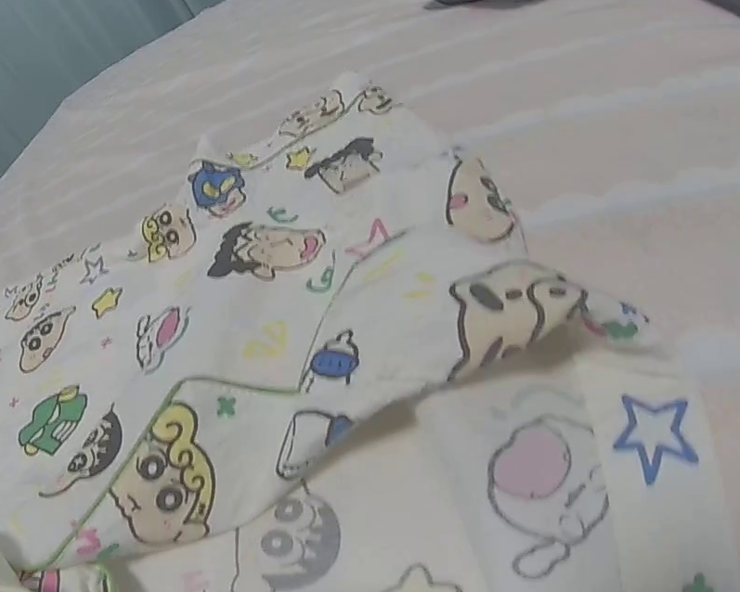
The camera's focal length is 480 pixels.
Operator: distance camera the point at [279, 133]
Reply in plain English.
Robot: Around 34.5 centimetres.
Operator: Is the point at [573, 388] further back in the scene than the point at [619, 485]? Return a boolean.
Robot: true
Operator: How far is the point at [619, 485] to the point at [573, 388]? Reply in plain English.
Robot: approx 3.2 centimetres
Operator: Is the gap between the camera and the point at [357, 90] smaller than 20 centimetres? Return a boolean.
Robot: false
